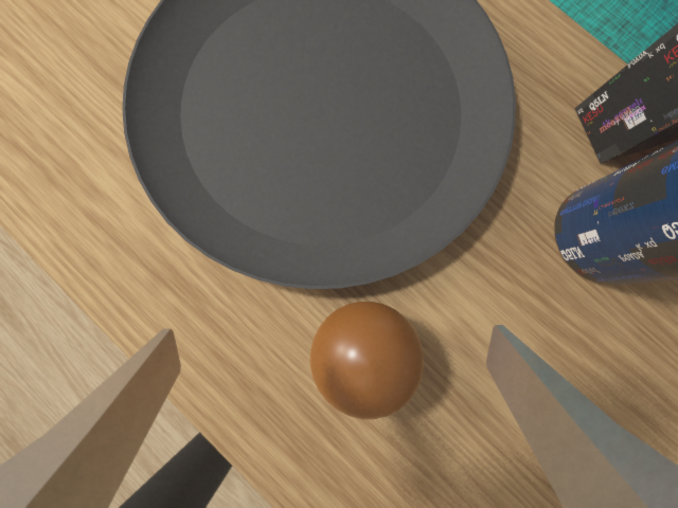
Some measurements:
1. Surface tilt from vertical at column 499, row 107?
55°
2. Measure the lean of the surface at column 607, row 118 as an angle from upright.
0°
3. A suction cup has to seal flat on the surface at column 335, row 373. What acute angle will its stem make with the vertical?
36°
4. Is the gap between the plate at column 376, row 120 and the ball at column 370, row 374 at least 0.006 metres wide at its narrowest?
yes
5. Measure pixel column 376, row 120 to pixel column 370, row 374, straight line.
0.182 metres
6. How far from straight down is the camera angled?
9°
